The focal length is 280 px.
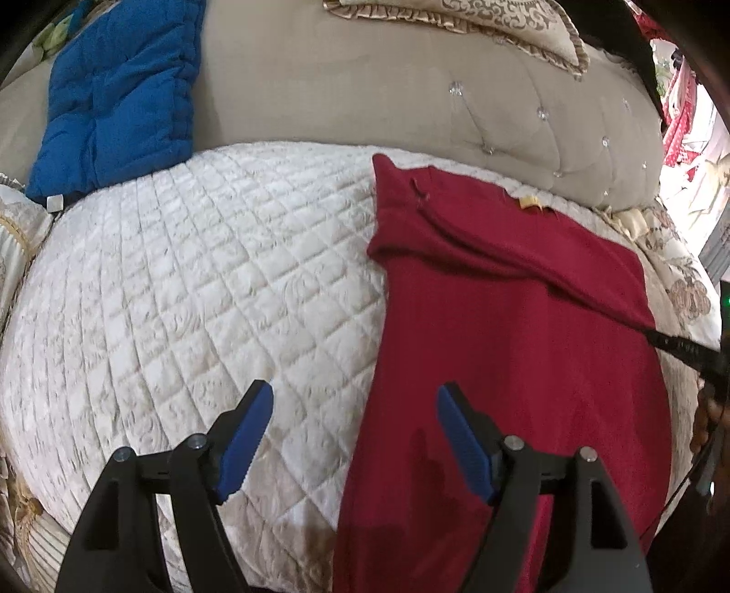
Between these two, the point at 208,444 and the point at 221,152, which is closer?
the point at 208,444

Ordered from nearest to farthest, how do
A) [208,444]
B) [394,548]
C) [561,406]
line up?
[208,444]
[394,548]
[561,406]

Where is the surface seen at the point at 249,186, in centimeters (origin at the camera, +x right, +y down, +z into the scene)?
(-12.6, -15.4, 30.3)

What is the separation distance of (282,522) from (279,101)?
0.546 m

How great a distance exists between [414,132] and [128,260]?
1.468 ft

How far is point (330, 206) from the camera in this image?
0.284 metres

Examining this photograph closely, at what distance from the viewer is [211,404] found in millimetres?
157

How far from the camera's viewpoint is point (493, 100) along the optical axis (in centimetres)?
31.1

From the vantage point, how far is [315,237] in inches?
9.98

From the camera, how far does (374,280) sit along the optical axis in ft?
0.747

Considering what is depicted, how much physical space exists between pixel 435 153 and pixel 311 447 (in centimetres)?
46.0

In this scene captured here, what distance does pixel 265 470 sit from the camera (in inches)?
5.34

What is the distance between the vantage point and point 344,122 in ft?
1.286

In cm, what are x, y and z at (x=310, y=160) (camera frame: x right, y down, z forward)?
(-5.9, -21.4, 35.2)

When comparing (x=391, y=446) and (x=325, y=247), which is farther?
(x=325, y=247)

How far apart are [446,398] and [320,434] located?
8.5 centimetres

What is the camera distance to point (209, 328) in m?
0.190

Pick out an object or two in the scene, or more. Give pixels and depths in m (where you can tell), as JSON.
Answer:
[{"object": "tufted beige headboard", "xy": [346, 91], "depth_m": 0.350}, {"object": "blue padded cushion", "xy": [119, 91]}, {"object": "small yellow label", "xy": [529, 201], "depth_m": 0.310}, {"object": "dark red sweater", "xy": [510, 329], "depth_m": 0.188}, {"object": "quilted cream bedspread", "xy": [191, 292], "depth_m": 0.207}]
